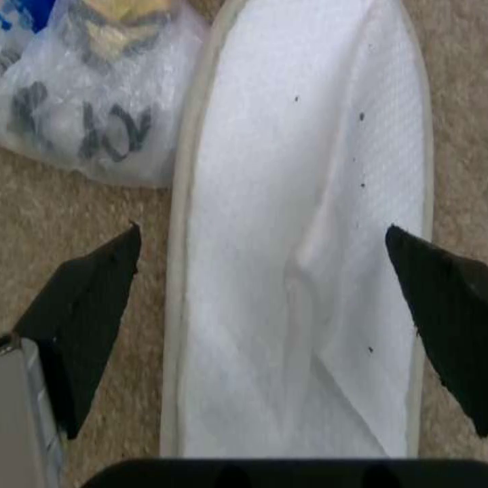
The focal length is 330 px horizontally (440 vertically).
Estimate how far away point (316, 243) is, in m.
0.112
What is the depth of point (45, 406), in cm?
6.9
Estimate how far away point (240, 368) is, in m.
0.109
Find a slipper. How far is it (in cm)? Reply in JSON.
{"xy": [305, 236], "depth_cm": 11.5}
